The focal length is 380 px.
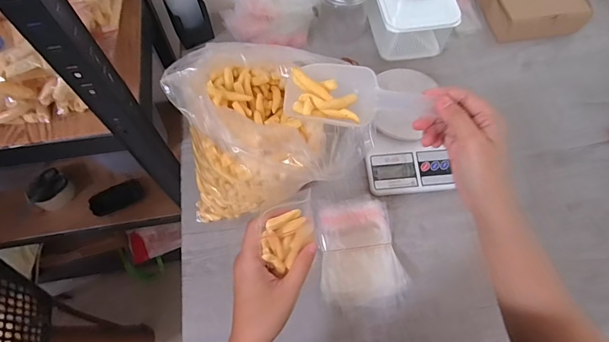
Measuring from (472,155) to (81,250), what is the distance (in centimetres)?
121.8

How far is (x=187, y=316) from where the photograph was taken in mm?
510

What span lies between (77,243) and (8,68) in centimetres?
86.5

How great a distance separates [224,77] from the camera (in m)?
0.464

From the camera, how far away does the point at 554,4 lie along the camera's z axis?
2.168 feet

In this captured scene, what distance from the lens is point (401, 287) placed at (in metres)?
0.518

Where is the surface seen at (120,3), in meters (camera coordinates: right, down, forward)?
(-0.296, -0.270, 0.604)

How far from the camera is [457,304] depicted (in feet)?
1.685

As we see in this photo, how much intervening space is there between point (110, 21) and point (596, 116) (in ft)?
2.686

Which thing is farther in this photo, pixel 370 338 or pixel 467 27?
pixel 467 27

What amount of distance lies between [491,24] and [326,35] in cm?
31.7

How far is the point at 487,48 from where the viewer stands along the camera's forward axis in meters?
0.699

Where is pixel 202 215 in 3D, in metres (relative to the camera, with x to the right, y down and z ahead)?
(-0.149, 0.065, 0.556)

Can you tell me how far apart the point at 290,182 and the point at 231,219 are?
0.179 meters

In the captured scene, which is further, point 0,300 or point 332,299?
point 0,300

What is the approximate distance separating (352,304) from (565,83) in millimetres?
546

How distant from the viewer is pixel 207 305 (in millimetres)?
522

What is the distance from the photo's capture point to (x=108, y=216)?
839 mm

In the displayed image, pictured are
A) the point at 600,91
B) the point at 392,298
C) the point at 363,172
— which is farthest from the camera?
the point at 600,91

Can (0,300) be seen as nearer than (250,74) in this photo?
No

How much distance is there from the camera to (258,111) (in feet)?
1.497

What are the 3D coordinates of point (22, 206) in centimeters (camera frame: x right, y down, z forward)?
(-71.1, 8.9, 95.8)

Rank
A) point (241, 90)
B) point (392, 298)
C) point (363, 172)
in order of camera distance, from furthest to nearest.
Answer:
1. point (363, 172)
2. point (392, 298)
3. point (241, 90)
